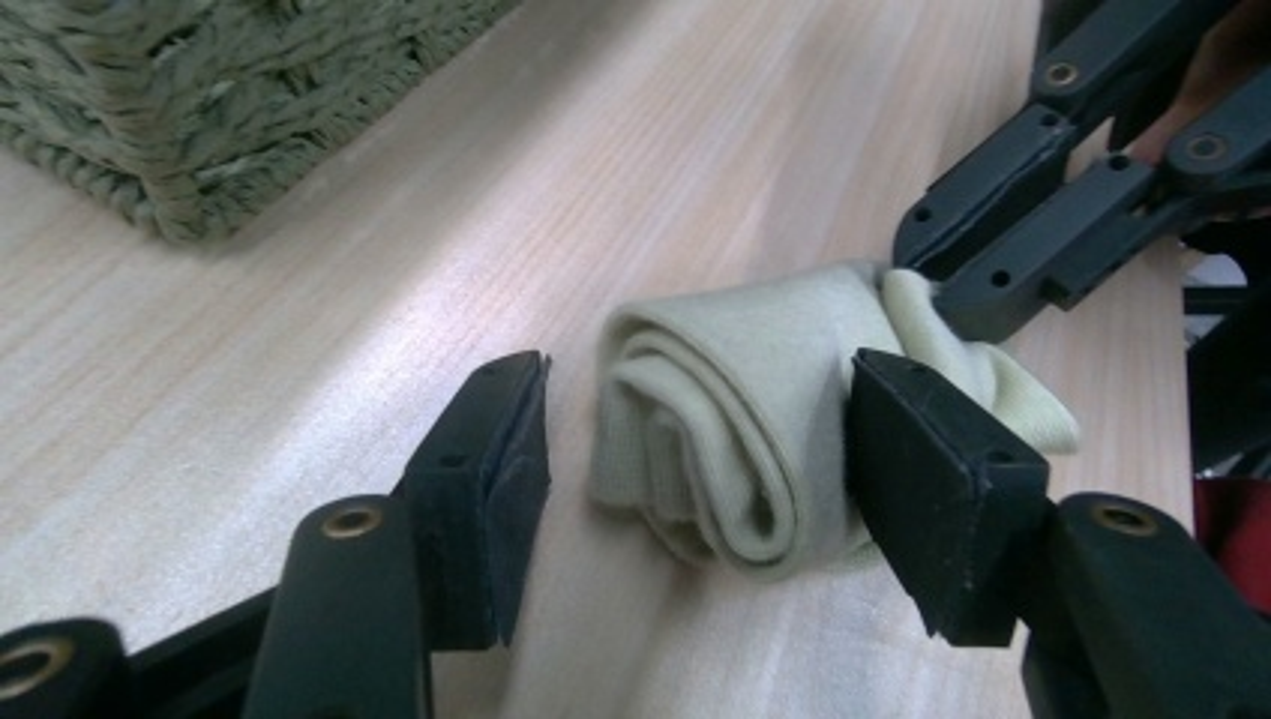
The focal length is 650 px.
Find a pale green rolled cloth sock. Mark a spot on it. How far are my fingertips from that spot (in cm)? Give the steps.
Where the fingertips would meet: at (692, 402), depth ≈ 11.4 cm
Pale green rolled cloth sock: at (732, 435), depth ≈ 8.4 cm
Forward = object depth − fingertip depth = 8.4 − 11.4 = -3.0 cm
Right of the fingertips ≈ 0.3 cm
Down from the fingertips ≈ 0.2 cm
Straight-line distance = √(forward² + right² + down²) = √((-3.0)² + 0.3² + 0.2²) = 3.0 cm
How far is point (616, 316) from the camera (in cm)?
9.4
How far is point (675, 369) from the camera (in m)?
0.087
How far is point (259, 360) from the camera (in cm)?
10.2
